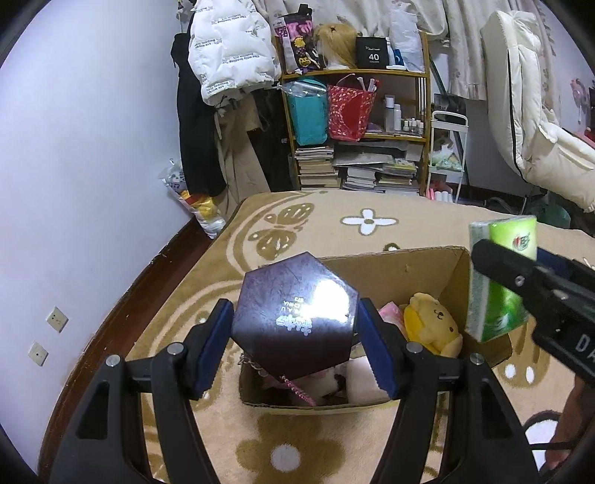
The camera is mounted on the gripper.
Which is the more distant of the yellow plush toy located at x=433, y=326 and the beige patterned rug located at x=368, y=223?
The beige patterned rug
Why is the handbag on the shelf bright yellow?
It isn't yellow; it's red.
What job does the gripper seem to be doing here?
It seems to be moving items into or out of an open cardboard box on the bed.
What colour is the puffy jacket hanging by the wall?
White
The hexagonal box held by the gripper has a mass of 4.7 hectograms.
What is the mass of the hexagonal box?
The hexagonal box has a mass of 4.7 hectograms.
